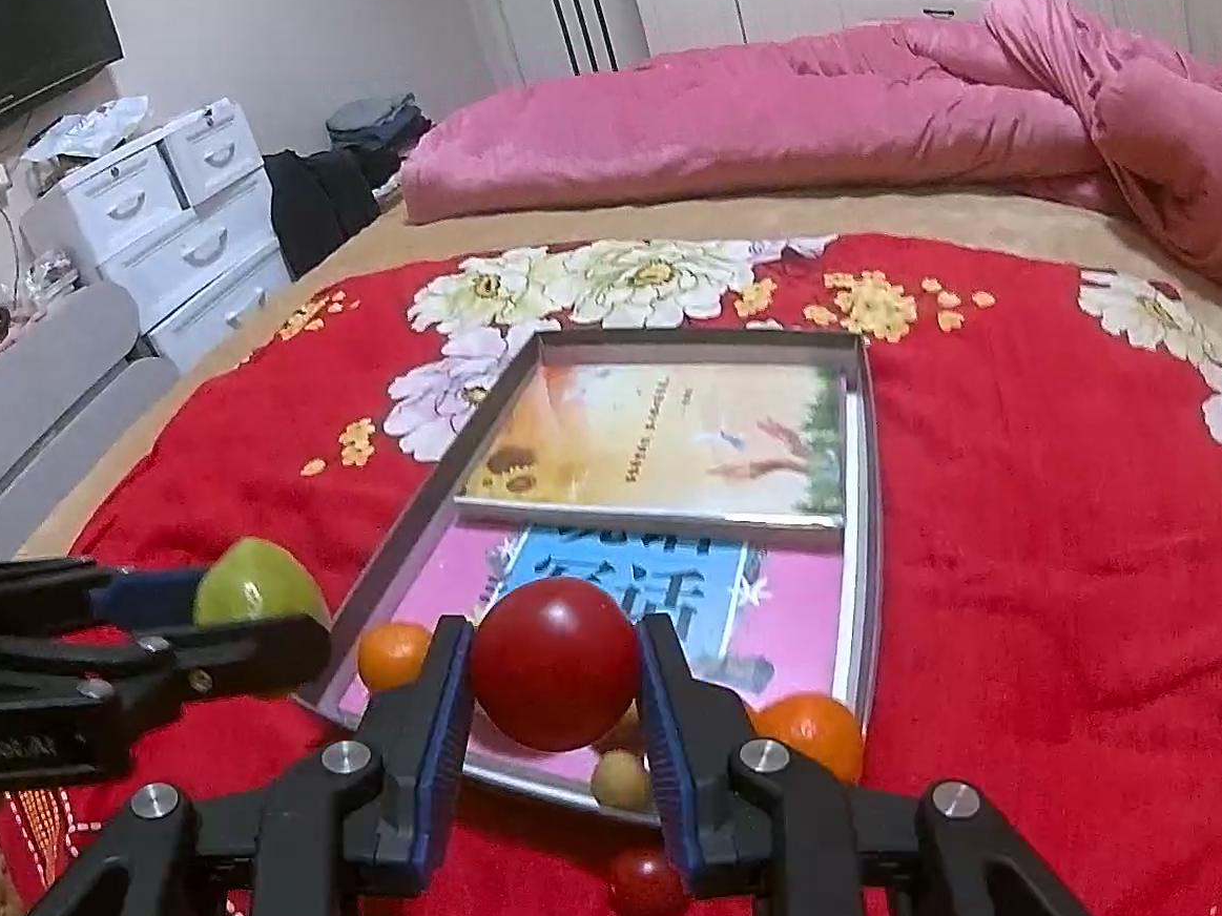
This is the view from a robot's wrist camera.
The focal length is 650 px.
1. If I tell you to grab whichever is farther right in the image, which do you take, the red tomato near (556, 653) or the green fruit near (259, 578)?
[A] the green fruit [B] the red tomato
[B]
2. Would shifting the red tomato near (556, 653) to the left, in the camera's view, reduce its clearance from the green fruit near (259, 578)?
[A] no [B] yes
[B]
